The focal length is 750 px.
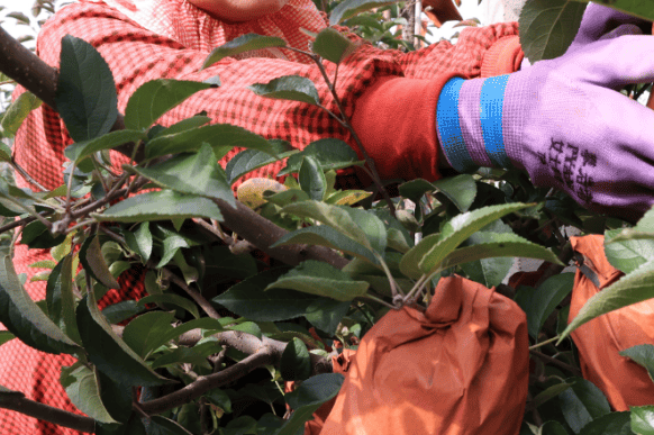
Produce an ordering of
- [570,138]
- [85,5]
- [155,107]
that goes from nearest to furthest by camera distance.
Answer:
[155,107], [570,138], [85,5]

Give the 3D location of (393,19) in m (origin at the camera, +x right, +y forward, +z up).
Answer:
(0.17, 1.84, 0.50)

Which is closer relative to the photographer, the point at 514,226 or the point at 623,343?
the point at 623,343

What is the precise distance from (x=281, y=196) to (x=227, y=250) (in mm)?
160

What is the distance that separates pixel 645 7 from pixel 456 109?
455 millimetres

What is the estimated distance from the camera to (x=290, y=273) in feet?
1.88

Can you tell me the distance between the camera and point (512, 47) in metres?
0.97

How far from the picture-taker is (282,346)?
84 cm

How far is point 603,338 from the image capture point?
62 centimetres

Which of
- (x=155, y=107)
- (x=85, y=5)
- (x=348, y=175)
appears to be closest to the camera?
(x=155, y=107)

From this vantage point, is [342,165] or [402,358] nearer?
[402,358]

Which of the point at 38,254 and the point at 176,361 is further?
the point at 38,254

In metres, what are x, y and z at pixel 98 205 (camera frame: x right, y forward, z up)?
(-0.17, 0.57, 0.01)

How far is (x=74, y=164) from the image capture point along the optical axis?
0.53 m

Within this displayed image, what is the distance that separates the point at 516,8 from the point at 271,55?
61 cm

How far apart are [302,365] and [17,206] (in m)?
0.33

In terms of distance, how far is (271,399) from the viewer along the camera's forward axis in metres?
0.85

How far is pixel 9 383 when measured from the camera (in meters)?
1.18

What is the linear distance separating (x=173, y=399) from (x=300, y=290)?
23 centimetres

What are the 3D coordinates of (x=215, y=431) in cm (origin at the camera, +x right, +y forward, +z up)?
(-13, 91, -25)

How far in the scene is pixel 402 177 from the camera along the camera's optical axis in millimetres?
889

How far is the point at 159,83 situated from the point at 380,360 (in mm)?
268

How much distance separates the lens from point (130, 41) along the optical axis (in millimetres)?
1011
